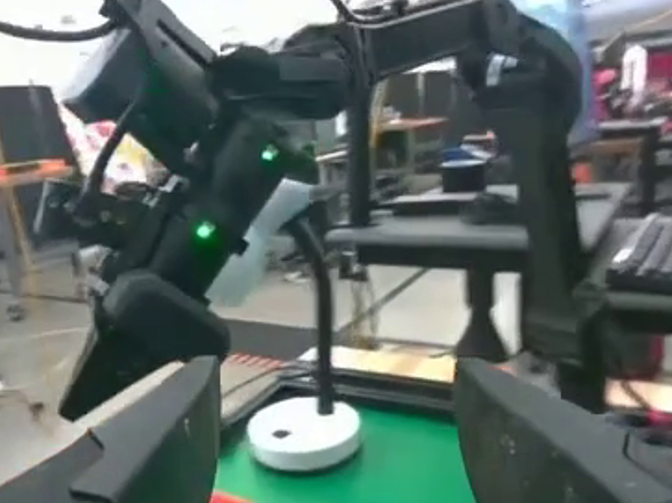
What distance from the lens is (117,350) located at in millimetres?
330

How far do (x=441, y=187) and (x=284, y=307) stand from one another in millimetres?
2640

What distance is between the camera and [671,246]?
3.506 ft

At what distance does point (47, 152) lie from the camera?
169.16 inches

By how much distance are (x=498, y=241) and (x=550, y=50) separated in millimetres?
538

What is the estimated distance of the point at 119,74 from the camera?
1.008ft

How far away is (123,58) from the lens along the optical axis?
12.03 inches

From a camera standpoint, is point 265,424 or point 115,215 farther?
point 265,424

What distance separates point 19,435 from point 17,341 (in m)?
1.36

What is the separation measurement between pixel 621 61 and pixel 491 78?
4607mm

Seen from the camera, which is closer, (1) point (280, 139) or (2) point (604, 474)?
(2) point (604, 474)

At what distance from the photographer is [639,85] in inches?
178.49

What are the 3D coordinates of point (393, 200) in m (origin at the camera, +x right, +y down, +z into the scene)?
(0.119, -0.108, 1.315)

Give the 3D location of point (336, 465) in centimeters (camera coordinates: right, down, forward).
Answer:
(-0.1, 23.0, 63.7)

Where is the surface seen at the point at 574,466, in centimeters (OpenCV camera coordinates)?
(2.8, 2.5, 7.1)

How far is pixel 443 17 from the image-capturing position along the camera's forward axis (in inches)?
17.89

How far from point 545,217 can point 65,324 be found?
3949mm

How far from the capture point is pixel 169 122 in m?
0.33

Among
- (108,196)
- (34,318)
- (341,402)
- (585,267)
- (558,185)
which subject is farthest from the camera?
(34,318)

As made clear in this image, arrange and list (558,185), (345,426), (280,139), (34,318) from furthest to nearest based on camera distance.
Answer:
(34,318)
(345,426)
(558,185)
(280,139)

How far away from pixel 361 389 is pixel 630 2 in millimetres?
4579

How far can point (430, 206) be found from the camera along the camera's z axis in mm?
1267

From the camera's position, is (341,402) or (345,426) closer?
(345,426)
